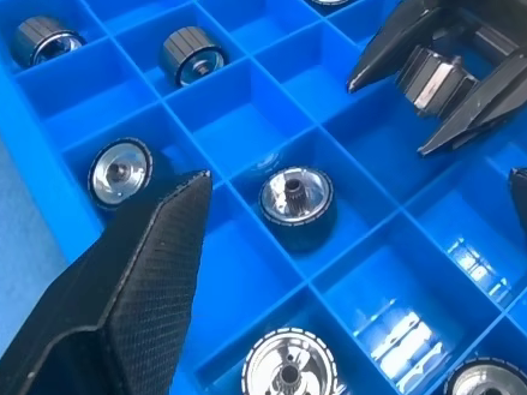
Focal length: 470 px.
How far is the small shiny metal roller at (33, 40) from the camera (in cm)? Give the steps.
Actual size ~ 3.2 cm
Edge pixels: (11, 49), (67, 28)
Size in pixels = sqrt((67 - 11)**2 + (49 - 28)**2) = 60 px
Distance = focal length * actual size / size in pixels = 470 * 3.2 / 60 = 25.1 cm
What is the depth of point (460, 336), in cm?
20.0
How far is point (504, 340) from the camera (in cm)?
18.1
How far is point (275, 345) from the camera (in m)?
0.175
